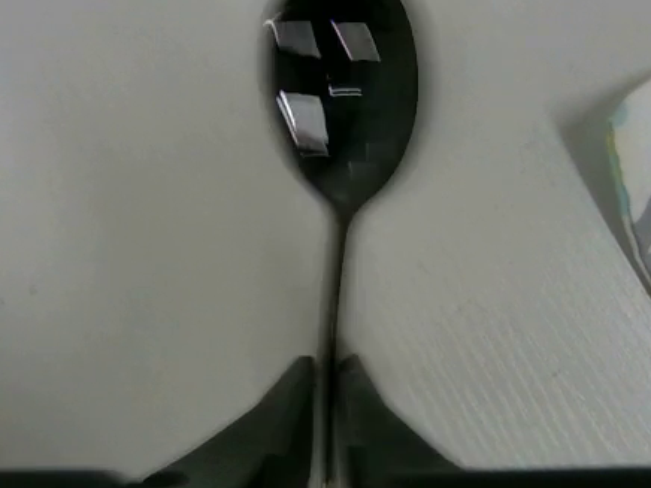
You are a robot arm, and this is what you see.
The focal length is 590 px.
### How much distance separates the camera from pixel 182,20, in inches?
6.3

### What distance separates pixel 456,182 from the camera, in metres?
0.144

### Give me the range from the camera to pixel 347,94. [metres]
0.140

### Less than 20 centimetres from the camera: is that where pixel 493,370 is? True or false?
true

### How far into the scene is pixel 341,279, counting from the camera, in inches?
6.0

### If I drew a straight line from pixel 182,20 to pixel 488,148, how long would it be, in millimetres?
86

